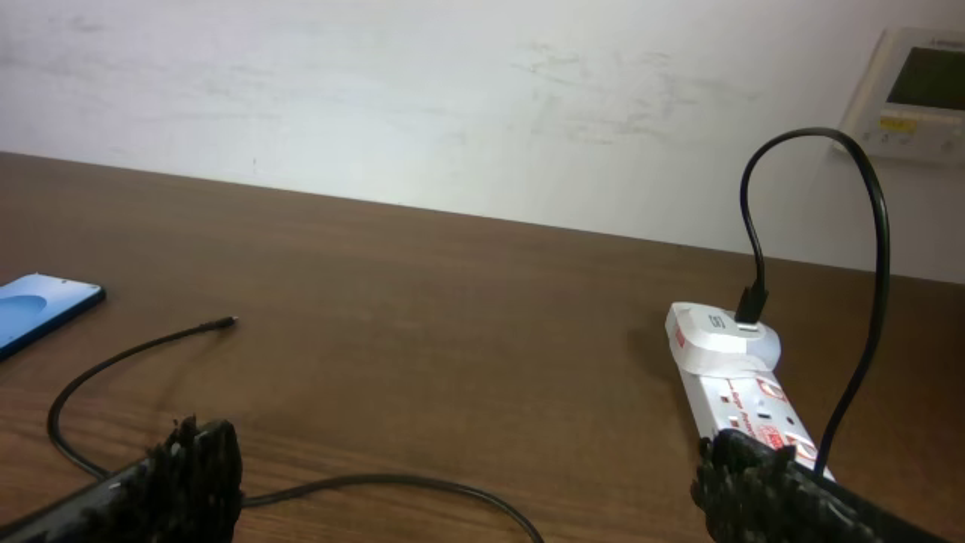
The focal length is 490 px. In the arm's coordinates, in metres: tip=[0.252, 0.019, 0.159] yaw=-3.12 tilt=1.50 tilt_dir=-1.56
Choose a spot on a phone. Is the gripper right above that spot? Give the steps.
Phone: at (41, 300)
Where the gripper would land: below the picture
Gap right in the picture ≈ -0.333 m
Gap up in the picture ≈ 0.253 m
Picture right, in the arm's axes = (cos(yaw), sin(yaw)) = (cos(-3.12), sin(-3.12)) = (-1.000, -0.022)
Picture up, in the arm's axes = (-sin(yaw), cos(yaw)) = (0.022, -1.000)
Move = gap right × picture right + gap up × picture up = -0.333 × (-1.000, -0.022) + 0.253 × (0.022, -1.000) = (0.339, -0.246) m
Goal = tip + move = (0.252, 0.019) + (0.339, -0.246) = (0.591, -0.227) m
Distance to move = √(0.339² + (-0.246)²) = 0.419 m
Lined up (within 0.02 m)? 0.419 ≥ 0.02, so no
